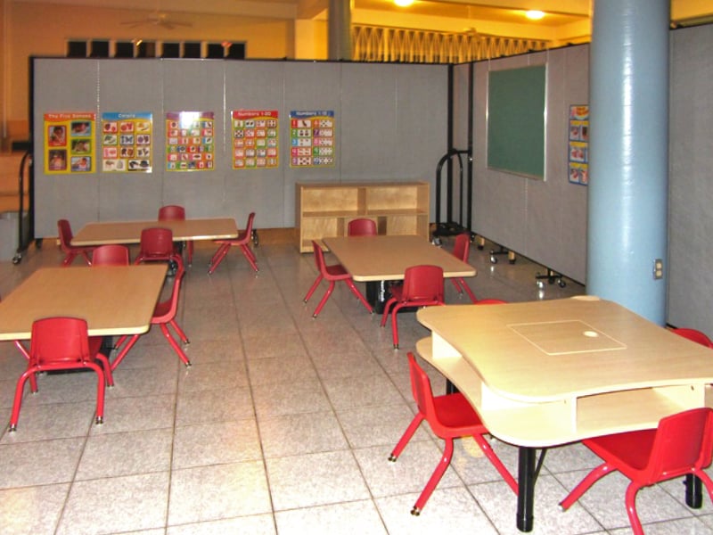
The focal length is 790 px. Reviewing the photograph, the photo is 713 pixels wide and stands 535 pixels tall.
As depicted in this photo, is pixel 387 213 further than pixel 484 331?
Yes

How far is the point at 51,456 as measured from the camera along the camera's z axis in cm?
465

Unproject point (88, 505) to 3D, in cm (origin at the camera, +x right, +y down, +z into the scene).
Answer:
(-138, 123, 408)

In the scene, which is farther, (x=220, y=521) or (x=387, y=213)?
(x=387, y=213)

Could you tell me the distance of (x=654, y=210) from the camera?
6.07 meters

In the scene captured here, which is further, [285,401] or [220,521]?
[285,401]

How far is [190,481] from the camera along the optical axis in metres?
4.33

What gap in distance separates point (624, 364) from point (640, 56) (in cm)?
296

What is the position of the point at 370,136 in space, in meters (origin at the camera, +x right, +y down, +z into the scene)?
(0.21, -1.98, 12.01)

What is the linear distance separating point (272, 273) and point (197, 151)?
110 inches

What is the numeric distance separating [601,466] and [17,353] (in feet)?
15.8

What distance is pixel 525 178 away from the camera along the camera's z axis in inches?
387

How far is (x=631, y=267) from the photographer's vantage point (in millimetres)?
6133

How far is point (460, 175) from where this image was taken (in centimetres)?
1191

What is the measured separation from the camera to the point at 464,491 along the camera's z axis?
4.22 meters

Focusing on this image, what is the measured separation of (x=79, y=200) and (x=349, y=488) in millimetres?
8199

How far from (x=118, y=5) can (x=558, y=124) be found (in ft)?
35.1

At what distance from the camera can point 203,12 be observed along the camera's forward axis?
1644cm

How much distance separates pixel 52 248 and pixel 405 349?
21.3 feet

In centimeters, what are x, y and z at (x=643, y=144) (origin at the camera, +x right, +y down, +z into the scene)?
(217, -94, 600)

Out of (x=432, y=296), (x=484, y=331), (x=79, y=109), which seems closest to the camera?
(x=484, y=331)

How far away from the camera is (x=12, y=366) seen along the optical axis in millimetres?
6195

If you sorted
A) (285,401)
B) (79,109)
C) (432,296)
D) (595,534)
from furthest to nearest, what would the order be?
1. (79,109)
2. (432,296)
3. (285,401)
4. (595,534)
